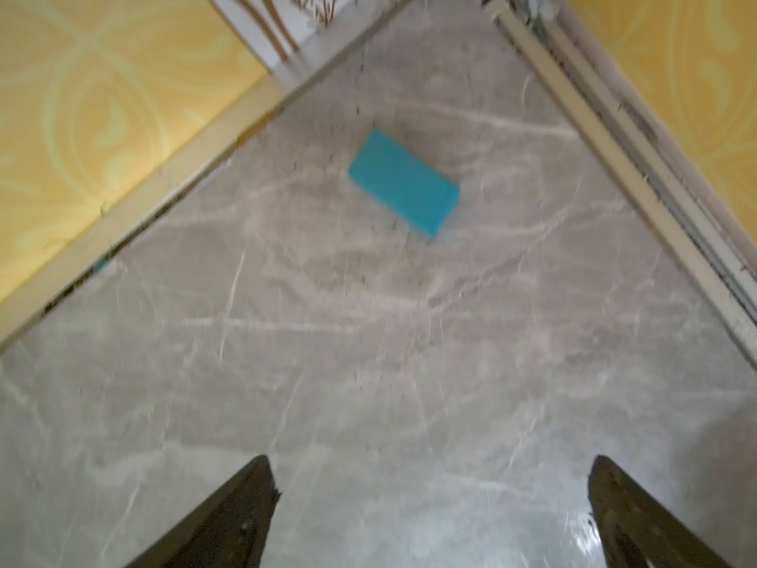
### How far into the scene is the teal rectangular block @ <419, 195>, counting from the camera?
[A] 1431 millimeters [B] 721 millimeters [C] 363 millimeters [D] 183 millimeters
[D] 183 millimeters

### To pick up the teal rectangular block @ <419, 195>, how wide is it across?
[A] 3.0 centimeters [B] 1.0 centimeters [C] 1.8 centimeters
[A] 3.0 centimeters

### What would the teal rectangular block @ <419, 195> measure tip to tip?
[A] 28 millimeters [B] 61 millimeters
[B] 61 millimeters

